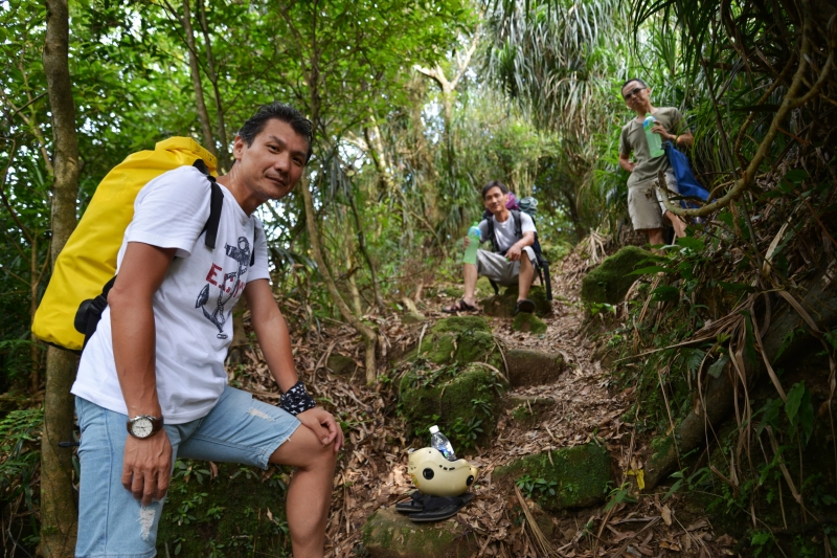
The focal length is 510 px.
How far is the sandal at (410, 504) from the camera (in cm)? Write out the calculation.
Edges: (400, 512), (425, 495)
Real size ≈ 14.7 cm
Size in pixels = √((425 − 400)² + (512 − 495)²) = 30 px
Depth = focal length × real size / size in pixels = 510 × 14.7 / 30 = 249.9 cm
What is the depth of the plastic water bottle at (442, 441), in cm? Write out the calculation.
Edges: (429, 427), (456, 460)
Real size ≈ 20.8 cm
Size in pixels = √((456 − 429)² + (460 − 427)²) = 43 px
Depth = focal length × real size / size in pixels = 510 × 20.8 / 43 = 246.7 cm
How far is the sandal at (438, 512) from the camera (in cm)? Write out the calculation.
Edges: (407, 515), (474, 495)
Real size ≈ 32.6 cm
Size in pixels = √((474 − 407)² + (515 − 495)²) = 70 px
Depth = focal length × real size / size in pixels = 510 × 32.6 / 70 = 237.5 cm
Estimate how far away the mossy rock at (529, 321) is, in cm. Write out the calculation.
Edges: (513, 320), (547, 326)
Real size ≈ 31.5 cm
Size in pixels = √((547 − 513)² + (326 − 320)²) = 35 px
Depth = focal length × real size / size in pixels = 510 × 31.5 / 35 = 459.0 cm
